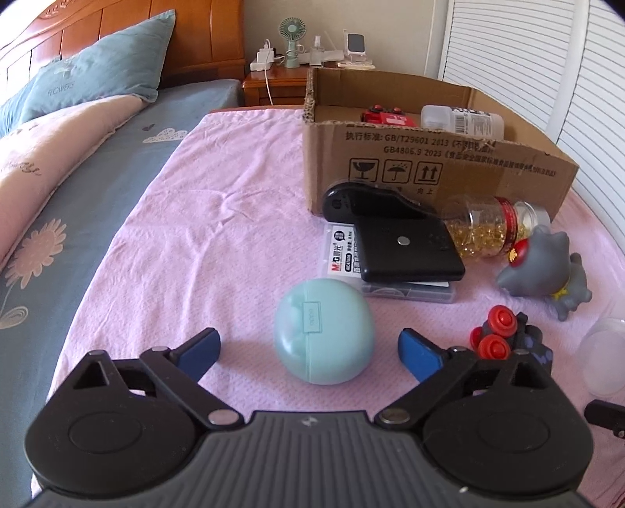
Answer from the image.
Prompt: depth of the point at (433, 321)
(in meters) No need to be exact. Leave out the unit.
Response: 0.16

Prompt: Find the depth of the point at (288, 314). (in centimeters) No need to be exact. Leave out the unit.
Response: 14

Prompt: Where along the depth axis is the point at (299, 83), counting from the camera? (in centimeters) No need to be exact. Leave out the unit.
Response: 77

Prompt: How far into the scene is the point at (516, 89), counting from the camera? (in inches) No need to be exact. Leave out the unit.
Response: 23

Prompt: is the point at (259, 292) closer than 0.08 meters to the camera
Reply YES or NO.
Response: NO.

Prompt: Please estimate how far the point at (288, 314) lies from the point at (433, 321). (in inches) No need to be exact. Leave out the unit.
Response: 3

